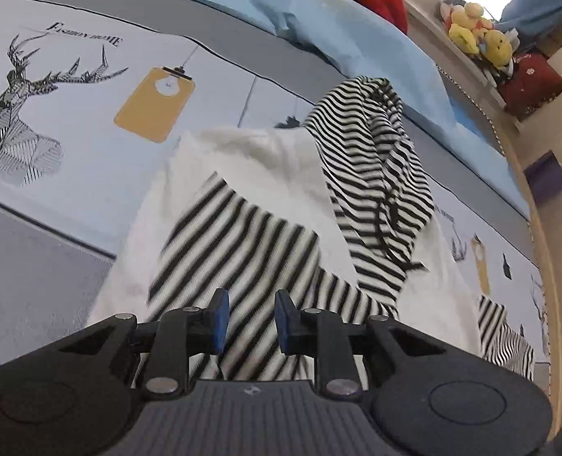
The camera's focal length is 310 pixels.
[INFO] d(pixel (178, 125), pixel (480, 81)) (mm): 1362
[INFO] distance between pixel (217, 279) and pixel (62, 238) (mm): 138
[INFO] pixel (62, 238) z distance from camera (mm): 203
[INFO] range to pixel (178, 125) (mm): 307
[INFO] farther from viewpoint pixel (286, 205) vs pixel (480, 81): pixel (480, 81)
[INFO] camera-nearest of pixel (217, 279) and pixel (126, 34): pixel (217, 279)
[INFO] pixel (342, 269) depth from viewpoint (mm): 326
